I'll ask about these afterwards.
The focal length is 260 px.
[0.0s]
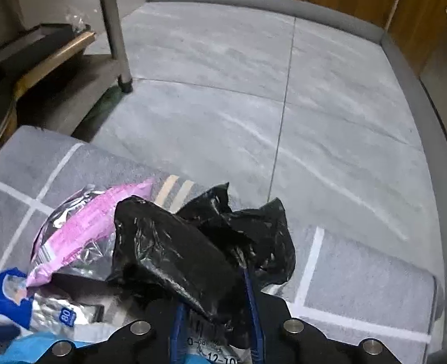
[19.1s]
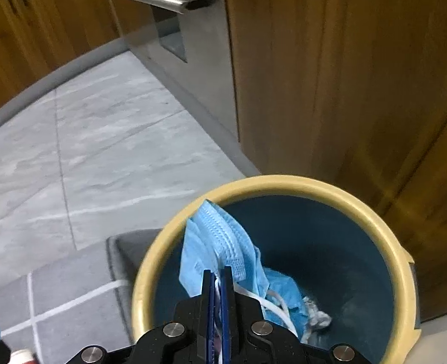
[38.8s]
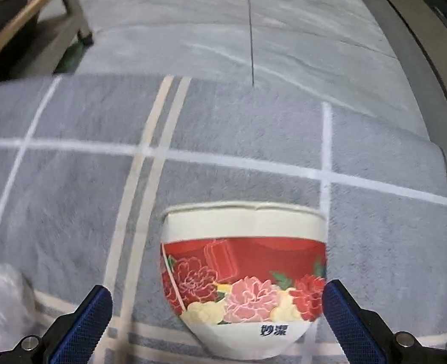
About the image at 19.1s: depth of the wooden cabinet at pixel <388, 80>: 168 mm
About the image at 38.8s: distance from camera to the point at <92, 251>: 153 mm
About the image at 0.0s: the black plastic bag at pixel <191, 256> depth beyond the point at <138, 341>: 39 mm
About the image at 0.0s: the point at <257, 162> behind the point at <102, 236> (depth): 383 mm
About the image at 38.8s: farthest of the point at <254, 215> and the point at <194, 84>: the point at <194, 84>
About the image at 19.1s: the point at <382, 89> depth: 179 mm
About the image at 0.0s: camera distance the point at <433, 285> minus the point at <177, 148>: -373 mm
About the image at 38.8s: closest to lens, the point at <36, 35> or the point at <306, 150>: the point at <306, 150>
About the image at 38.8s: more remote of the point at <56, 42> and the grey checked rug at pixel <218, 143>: the point at <56, 42>
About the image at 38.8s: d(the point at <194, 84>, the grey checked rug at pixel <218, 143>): 59 mm
